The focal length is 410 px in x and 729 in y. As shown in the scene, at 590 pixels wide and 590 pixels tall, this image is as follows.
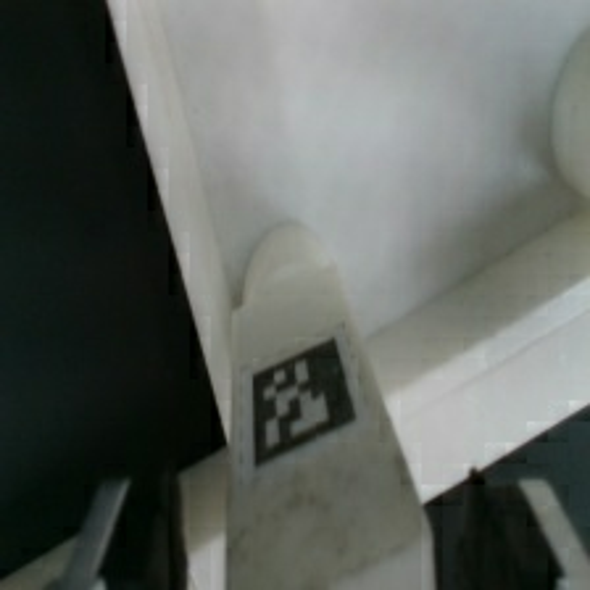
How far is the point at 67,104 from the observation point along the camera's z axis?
13.2 centimetres

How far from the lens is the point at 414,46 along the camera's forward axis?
13.6 cm

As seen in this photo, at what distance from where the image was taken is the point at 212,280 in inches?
4.95

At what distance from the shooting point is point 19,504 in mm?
160

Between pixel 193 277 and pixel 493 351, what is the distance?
0.310 feet

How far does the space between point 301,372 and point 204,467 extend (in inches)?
3.27

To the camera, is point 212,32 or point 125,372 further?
point 125,372

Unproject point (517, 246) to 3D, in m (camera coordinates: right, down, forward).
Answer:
(0.081, -0.009, 0.154)

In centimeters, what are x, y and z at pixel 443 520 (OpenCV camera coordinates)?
(6.2, 5.5, 17.9)

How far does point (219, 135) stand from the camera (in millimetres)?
137

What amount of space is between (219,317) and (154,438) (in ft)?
0.173

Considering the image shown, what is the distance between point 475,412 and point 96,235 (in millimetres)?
131

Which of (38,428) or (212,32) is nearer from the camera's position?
(212,32)

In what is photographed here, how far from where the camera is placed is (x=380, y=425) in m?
0.076

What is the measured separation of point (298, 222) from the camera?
0.145 metres

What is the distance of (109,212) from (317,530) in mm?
106

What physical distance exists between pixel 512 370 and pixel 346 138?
0.069 m

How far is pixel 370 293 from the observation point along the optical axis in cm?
15.3

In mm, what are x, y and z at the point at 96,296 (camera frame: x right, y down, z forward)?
(-71, 1, 146)

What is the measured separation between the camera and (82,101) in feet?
0.433
